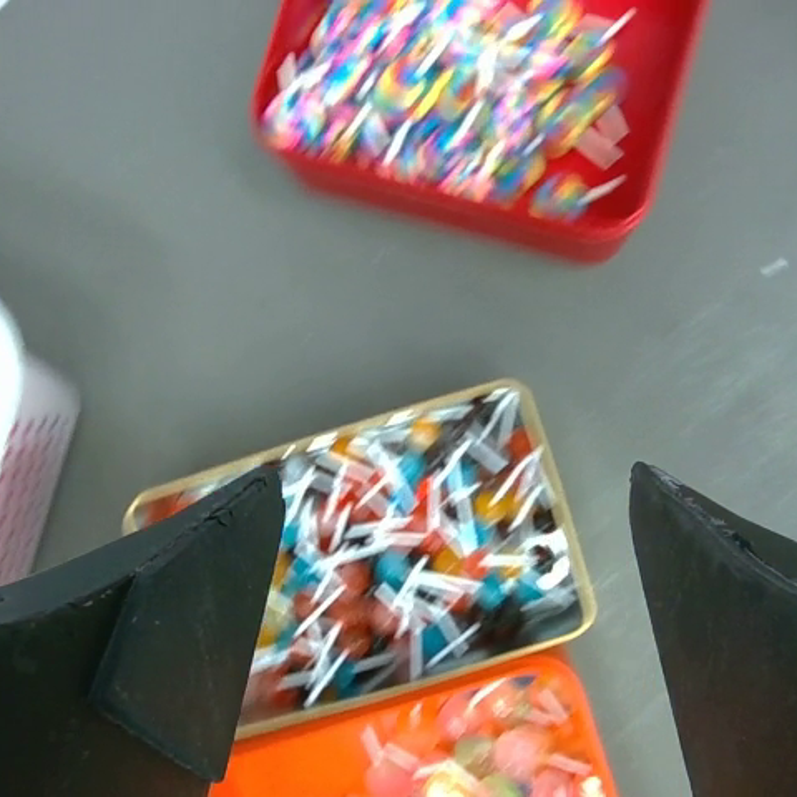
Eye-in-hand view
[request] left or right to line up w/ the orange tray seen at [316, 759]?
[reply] left
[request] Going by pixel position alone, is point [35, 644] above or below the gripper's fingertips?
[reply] below
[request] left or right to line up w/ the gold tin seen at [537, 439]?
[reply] right
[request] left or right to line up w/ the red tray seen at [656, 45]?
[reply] right
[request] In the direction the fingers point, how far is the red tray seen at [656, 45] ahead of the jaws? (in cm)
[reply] 27.1 cm
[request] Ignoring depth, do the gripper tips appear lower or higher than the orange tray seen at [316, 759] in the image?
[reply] higher
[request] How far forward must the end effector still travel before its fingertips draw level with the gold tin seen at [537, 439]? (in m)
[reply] 0.108 m
